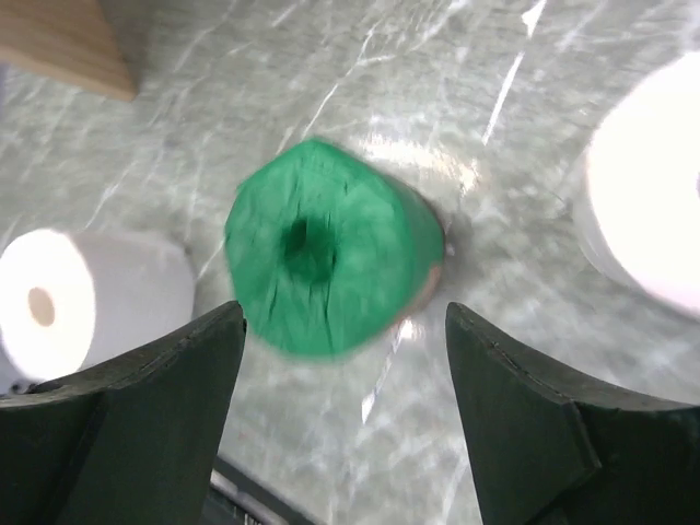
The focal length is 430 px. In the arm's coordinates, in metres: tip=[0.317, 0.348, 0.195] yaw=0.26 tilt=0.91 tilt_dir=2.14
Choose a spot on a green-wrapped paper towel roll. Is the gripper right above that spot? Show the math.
Green-wrapped paper towel roll: at (334, 246)
Spot straight below the gripper: (398, 296)
Gap right in the image ~ -0.034 m
Gap up in the image ~ 0.025 m
Image right, in the arm's axes = (cos(yaw), sin(yaw)) = (cos(0.26), sin(0.26)) = (0.966, 0.257)
Image up, in the arm's axes = (-sin(yaw), cos(yaw)) = (-0.257, 0.966)
Move = gap right * image right + gap up * image up = -0.034 * (0.966, 0.257) + 0.025 * (-0.257, 0.966) = (-0.039, 0.015) m
Goal = tip + move = (0.317, 0.348) + (-0.039, 0.015) = (0.278, 0.363) m
Distance to move = sqrt((-0.039)**2 + 0.015**2) = 0.042 m
Lined up (within 0.02 m)? 0.042 >= 0.02, so no
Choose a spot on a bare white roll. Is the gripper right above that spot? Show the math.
Bare white roll: at (85, 298)
Spot straight below the gripper: (398, 296)
Gap right in the image ~ -0.228 m
Gap up in the image ~ -0.011 m
Image right, in the arm's axes = (cos(yaw), sin(yaw)) = (cos(0.26), sin(0.26)) = (0.966, 0.257)
Image up, in the arm's axes = (-sin(yaw), cos(yaw)) = (-0.257, 0.966)
Move = gap right * image right + gap up * image up = -0.228 * (0.966, 0.257) + (-0.011) * (-0.257, 0.966) = (-0.217, -0.069) m
Goal = tip + move = (0.317, 0.348) + (-0.217, -0.069) = (0.100, 0.279) m
Distance to move = sqrt((-0.217)**2 + (-0.069)**2) = 0.228 m
Lined up (within 0.02 m)? 0.228 >= 0.02, so no
